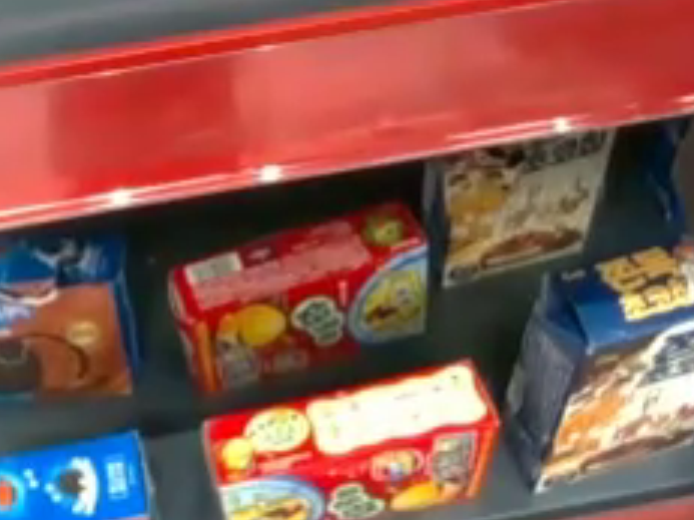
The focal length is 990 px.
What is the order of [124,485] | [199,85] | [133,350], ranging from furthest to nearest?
[133,350], [124,485], [199,85]

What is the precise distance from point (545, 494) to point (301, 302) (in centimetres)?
17.6

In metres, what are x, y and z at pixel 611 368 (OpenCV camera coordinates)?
(0.128, 0.053, 0.512)

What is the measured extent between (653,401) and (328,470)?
0.180 meters

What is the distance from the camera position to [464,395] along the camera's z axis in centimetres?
51.9

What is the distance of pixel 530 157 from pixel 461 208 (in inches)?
2.03

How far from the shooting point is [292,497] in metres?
0.517

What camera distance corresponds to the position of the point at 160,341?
63.5 centimetres

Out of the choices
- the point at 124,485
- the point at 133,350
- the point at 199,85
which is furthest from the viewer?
the point at 133,350

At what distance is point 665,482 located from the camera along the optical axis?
1.952ft

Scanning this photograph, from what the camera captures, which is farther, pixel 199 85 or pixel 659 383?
pixel 659 383

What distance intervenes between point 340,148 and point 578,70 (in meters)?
0.064

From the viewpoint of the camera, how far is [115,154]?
0.236 m

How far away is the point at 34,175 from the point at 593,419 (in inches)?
15.17

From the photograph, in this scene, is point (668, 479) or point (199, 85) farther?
point (668, 479)

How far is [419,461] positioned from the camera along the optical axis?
52.7 cm

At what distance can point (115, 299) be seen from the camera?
1.828 feet

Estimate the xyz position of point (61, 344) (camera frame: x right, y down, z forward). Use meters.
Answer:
(-0.172, 0.051, 0.576)

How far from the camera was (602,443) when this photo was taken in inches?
22.45

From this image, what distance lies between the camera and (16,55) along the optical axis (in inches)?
8.83

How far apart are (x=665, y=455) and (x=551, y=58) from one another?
0.408 m

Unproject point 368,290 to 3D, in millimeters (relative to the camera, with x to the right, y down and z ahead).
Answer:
(10, 17, 598)

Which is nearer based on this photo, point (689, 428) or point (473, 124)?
point (473, 124)
